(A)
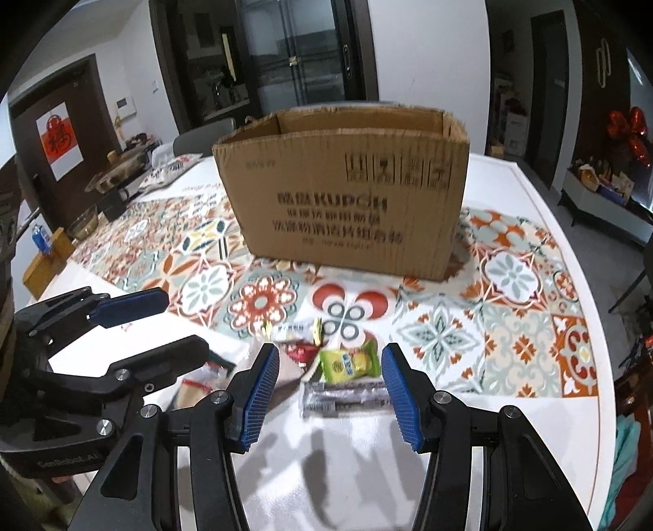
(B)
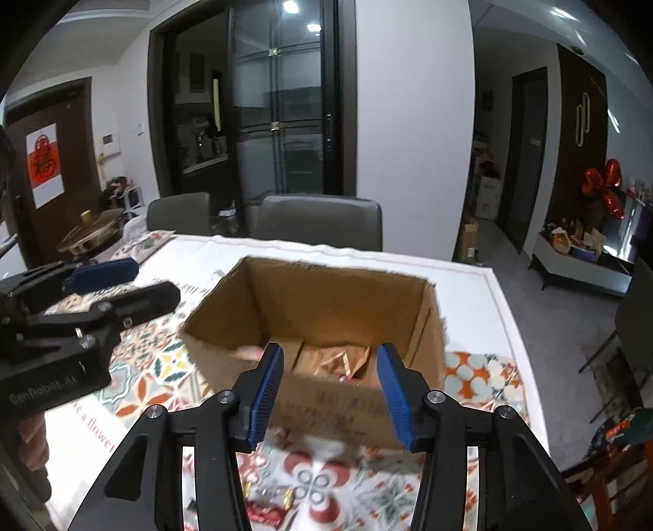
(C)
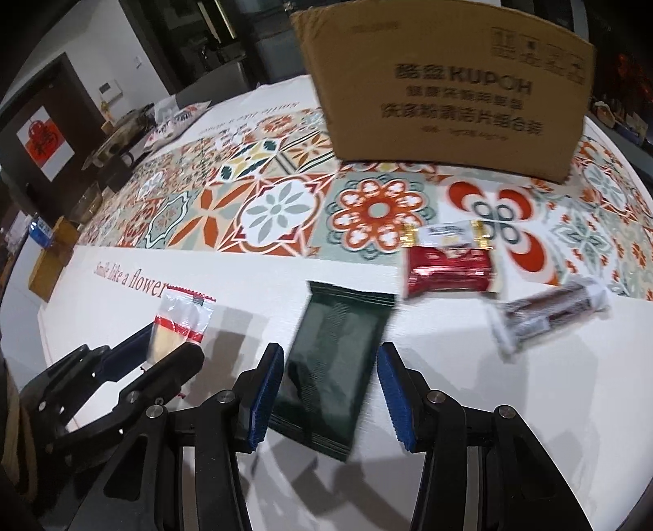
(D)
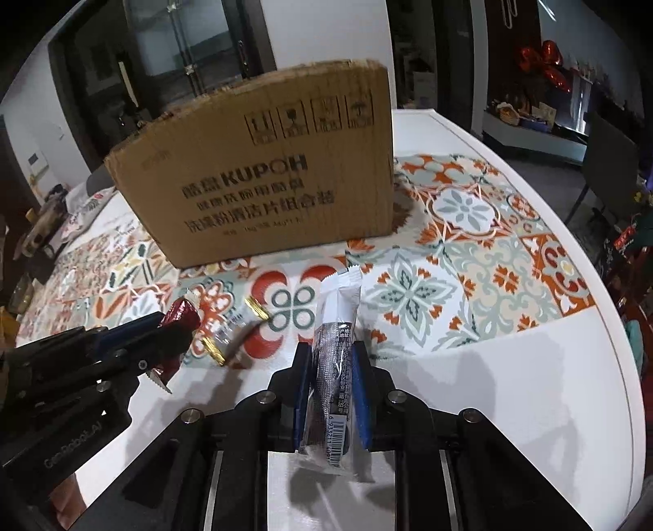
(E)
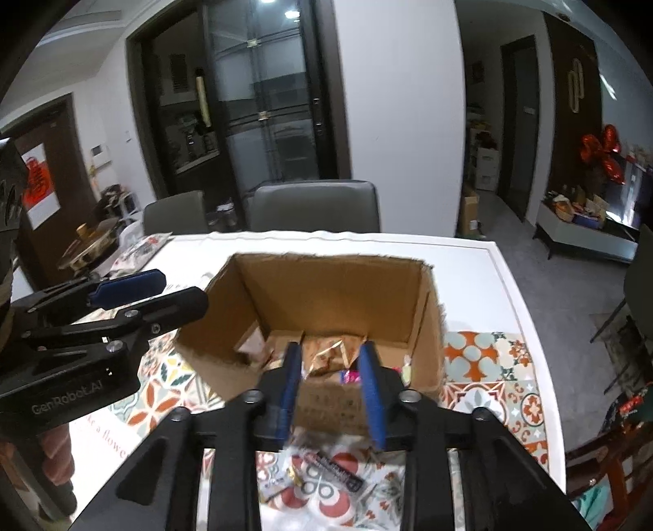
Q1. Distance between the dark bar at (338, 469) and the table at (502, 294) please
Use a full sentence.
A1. Going straight from the dark bar at (338, 469) to the table at (502, 294) covers 41.3 cm.

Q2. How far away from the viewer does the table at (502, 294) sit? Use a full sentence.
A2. In this image, the depth of the table at (502, 294) is roughly 40.4 cm.

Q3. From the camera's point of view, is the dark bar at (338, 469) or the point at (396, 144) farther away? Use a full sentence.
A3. Of the point at (396, 144) and the dark bar at (338, 469), the camera is farther from the point at (396, 144).

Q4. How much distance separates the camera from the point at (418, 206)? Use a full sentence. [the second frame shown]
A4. From the lens, the point at (418, 206) is about 127.6 cm away.

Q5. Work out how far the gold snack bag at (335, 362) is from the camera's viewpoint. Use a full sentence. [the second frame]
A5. In camera coordinates, the gold snack bag at (335, 362) has a depth of 31.5 cm.

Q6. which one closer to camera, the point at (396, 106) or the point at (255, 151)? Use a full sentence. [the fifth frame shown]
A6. Between the point at (396, 106) and the point at (255, 151), the one closer to the camera is the point at (396, 106).

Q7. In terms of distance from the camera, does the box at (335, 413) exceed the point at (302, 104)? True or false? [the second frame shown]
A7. False.

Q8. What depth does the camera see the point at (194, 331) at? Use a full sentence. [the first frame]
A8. Relative to the camera, the point at (194, 331) sits at a depth of 25.0 cm.

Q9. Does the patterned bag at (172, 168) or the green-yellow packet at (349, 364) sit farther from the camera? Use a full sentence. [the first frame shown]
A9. In terms of distance to the camera, between the patterned bag at (172, 168) and the green-yellow packet at (349, 364) the larger belongs to the patterned bag.

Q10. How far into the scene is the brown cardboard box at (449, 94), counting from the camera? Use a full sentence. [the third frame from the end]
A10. Relative to the camera, the brown cardboard box at (449, 94) sits at a depth of 13.1 cm.

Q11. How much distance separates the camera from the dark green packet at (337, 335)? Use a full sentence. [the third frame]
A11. Relative to the camera, the dark green packet at (337, 335) sits at a depth of 14.0 cm.

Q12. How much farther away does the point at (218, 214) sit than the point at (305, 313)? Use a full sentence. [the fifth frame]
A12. The additional distance from the camera to the point at (218, 214), beyond the point at (305, 313), is 184.6 cm.

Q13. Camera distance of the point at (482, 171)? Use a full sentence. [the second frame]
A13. The estimated depth of the point at (482, 171) from the camera is 279.3 cm.

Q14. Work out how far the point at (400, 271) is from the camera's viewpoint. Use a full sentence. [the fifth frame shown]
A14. The point at (400, 271) lies at roughly 26.6 cm from the camera.

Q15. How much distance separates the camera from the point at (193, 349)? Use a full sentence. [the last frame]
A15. The point at (193, 349) appears at a camera distance of 22.5 cm.

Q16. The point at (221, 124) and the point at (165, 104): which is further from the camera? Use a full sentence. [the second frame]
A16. Between the point at (221, 124) and the point at (165, 104), the object deeper in the scene is the point at (221, 124).

